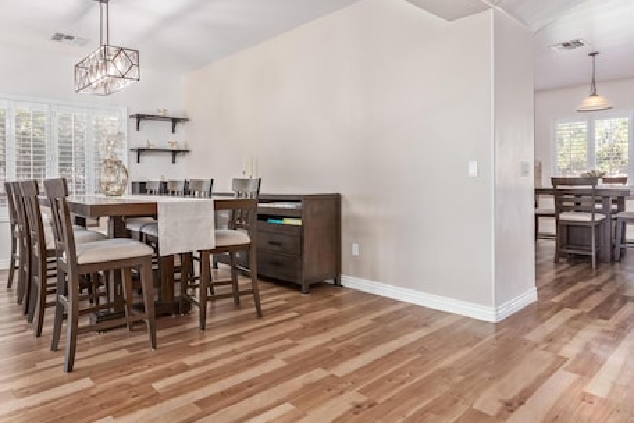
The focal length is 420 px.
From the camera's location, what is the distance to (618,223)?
548 centimetres

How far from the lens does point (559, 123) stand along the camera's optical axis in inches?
309

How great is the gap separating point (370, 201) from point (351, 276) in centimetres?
76

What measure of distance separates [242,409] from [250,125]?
3.83 m

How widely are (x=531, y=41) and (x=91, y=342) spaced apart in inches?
161

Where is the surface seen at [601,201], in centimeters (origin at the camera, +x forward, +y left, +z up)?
(561, -365, 15)

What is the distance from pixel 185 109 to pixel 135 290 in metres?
3.68

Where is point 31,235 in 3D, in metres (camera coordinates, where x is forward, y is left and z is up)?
(2.96, 2.07, -0.17)

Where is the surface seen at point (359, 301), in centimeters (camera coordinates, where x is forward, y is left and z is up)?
(366, -35, -75)

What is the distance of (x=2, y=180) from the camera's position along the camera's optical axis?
479 centimetres

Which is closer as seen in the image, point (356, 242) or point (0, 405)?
point (0, 405)

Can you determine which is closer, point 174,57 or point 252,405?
point 252,405

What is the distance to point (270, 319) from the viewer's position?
315 centimetres

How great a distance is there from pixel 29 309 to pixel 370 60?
345cm

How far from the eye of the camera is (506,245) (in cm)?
331

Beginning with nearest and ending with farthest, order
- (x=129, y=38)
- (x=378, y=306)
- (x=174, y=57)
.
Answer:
(x=378, y=306), (x=129, y=38), (x=174, y=57)

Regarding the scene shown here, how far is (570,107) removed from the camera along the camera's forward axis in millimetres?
7664

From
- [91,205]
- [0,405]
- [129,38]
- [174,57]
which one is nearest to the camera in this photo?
[0,405]

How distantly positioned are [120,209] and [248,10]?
2.50m

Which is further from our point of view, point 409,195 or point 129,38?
point 129,38

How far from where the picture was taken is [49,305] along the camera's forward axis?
2771 millimetres

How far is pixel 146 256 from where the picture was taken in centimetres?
257

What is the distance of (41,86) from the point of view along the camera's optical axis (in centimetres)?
501
